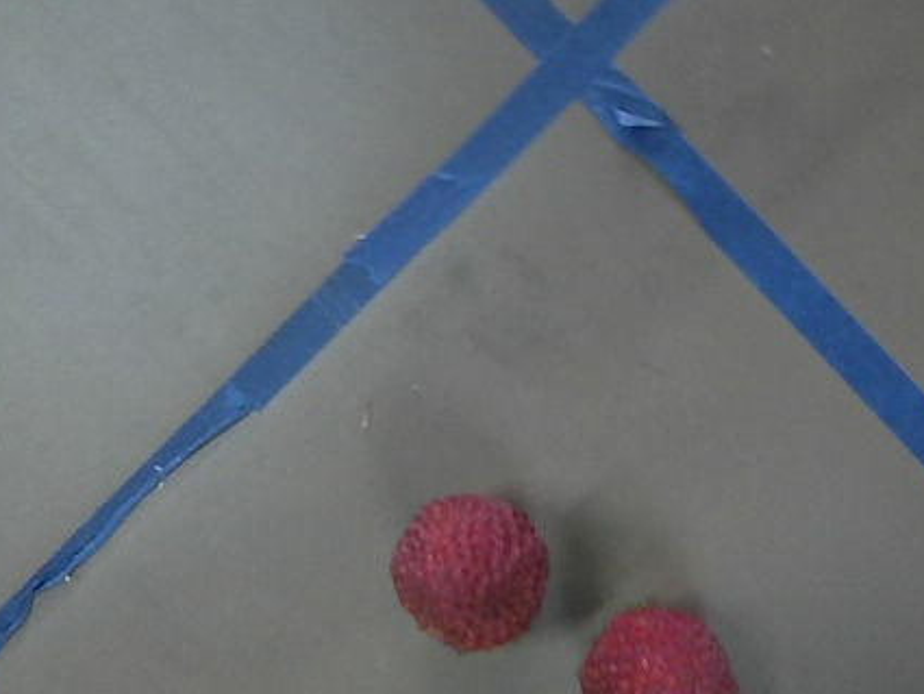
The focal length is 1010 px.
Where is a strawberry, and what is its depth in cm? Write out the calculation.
Location: (468, 566)
Edges: (402, 536), (540, 605)
Span in the image = √((540 − 402)² + (605 − 536)²) = 154 px
Real span ≈ 3.1 cm
Distance = focal length × real span ÷ span in the image = 1010 × 3.1 ÷ 154 = 20.3 cm
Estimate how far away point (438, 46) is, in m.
0.209
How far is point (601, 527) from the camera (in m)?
0.222
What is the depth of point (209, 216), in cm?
22.0
